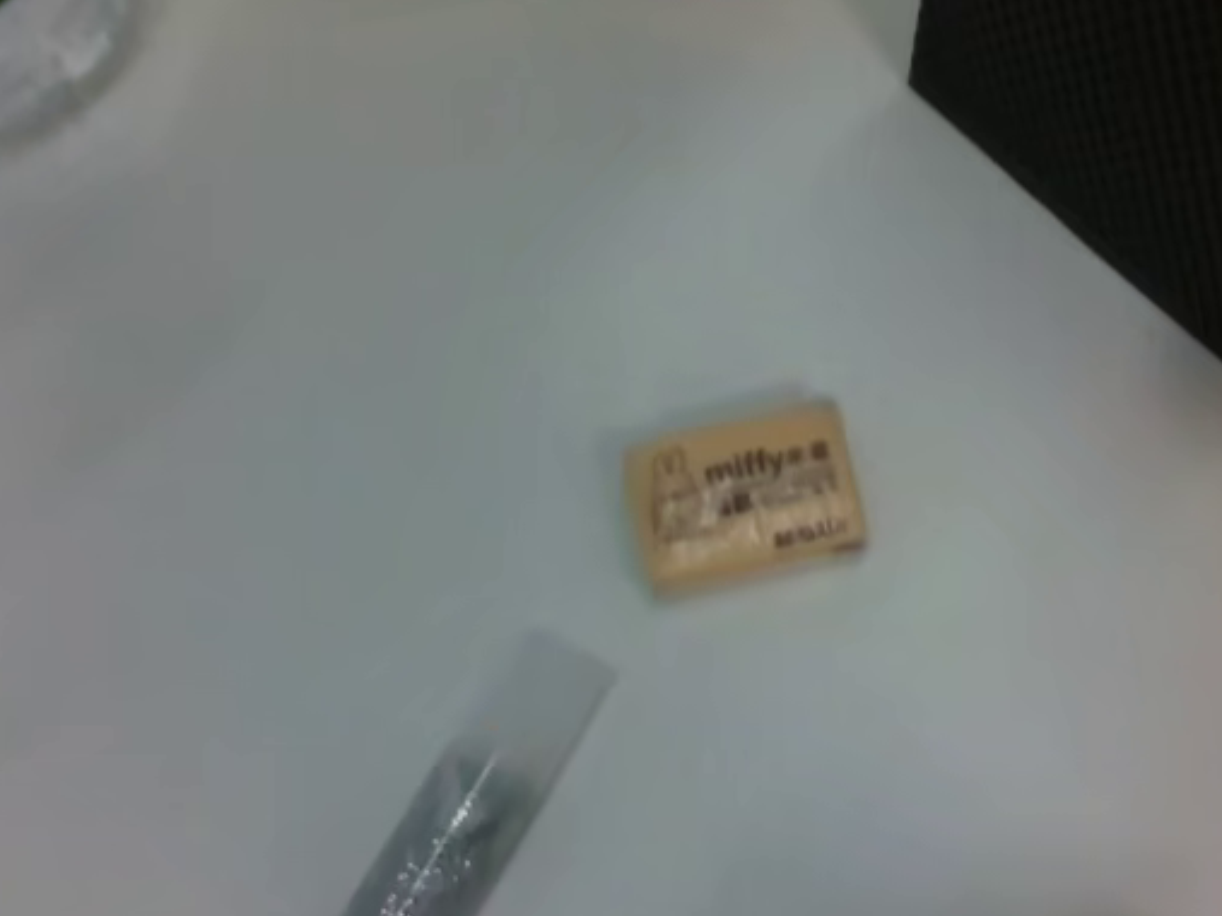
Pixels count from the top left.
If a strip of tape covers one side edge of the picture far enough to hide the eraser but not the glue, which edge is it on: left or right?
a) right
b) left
a
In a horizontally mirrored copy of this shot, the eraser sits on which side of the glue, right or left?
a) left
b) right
a
